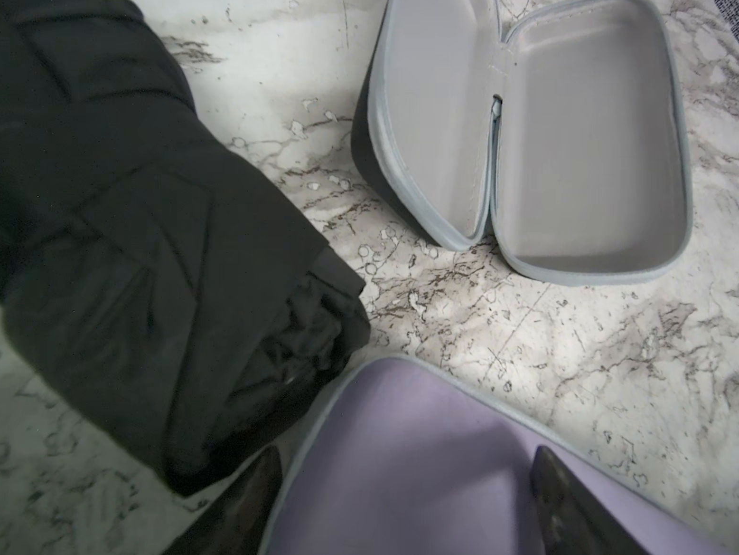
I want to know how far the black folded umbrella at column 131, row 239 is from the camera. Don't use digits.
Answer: Seventy-eight millimetres.
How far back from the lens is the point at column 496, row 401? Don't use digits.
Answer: One hundred thirty-five millimetres.
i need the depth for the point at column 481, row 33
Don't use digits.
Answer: One hundred eighty-seven millimetres.
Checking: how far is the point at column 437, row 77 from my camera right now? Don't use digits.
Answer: One hundred sixty-one millimetres.
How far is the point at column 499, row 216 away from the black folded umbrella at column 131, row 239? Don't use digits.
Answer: One hundred forty-three millimetres.
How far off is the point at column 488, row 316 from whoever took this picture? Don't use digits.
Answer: One hundred forty-six millimetres.
